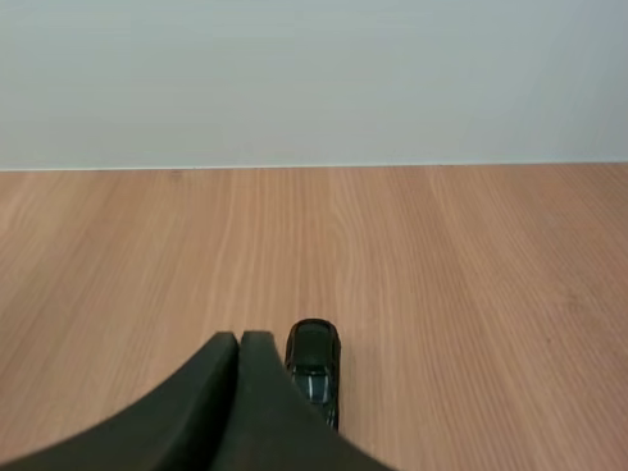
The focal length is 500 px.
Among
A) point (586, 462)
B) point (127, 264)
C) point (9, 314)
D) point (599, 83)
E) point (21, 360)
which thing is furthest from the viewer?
point (599, 83)

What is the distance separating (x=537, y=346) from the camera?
0.277m

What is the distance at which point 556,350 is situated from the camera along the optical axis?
27.5cm

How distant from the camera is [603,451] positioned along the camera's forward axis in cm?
23.1

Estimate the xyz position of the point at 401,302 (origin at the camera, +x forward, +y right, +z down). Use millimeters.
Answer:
(302, 52, 40)

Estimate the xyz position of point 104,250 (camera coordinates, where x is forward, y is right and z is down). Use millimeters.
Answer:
(341, -146, 10)

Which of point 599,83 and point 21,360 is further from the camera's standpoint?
point 599,83

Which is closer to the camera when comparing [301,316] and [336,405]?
[336,405]

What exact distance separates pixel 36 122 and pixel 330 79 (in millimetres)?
244

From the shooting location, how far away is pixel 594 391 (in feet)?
0.837

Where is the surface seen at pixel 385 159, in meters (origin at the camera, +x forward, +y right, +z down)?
(0.425, 0.060, -0.065)

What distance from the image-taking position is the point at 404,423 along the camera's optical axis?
0.791 ft

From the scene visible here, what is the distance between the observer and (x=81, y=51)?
36.3 centimetres

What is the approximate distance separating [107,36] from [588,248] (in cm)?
37.4

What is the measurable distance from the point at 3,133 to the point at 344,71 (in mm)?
289

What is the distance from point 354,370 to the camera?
26.4cm

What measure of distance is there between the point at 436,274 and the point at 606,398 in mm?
112

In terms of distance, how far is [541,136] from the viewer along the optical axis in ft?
1.358

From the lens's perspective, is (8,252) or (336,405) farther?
(8,252)

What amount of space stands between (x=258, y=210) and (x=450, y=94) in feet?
0.579

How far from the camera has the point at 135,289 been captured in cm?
31.0

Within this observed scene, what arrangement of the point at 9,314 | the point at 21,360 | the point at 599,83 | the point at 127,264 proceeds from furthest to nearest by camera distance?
the point at 599,83 → the point at 127,264 → the point at 9,314 → the point at 21,360

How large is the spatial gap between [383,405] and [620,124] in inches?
12.66
